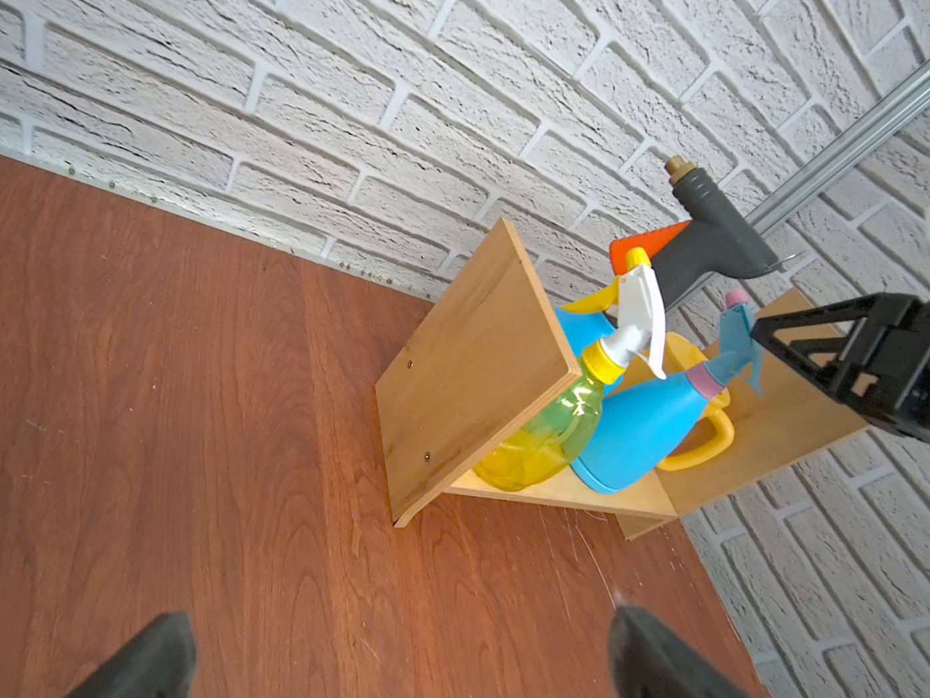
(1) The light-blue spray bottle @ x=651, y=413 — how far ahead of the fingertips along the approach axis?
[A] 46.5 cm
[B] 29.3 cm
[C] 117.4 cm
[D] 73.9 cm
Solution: [B] 29.3 cm
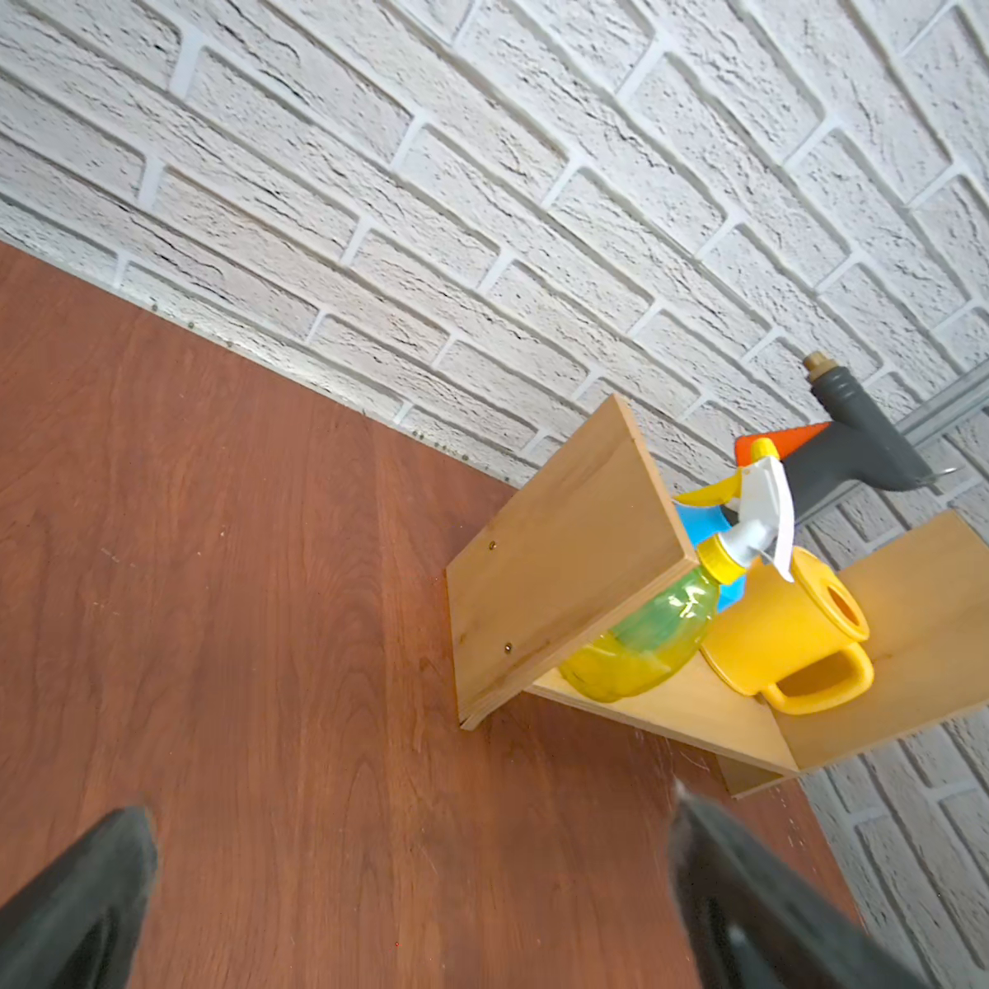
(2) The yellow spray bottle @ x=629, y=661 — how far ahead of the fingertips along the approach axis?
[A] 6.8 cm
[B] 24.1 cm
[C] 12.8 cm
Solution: [B] 24.1 cm
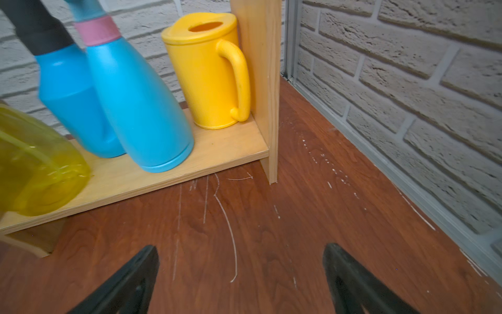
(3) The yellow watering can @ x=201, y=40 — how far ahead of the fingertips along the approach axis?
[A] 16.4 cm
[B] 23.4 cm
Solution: [A] 16.4 cm
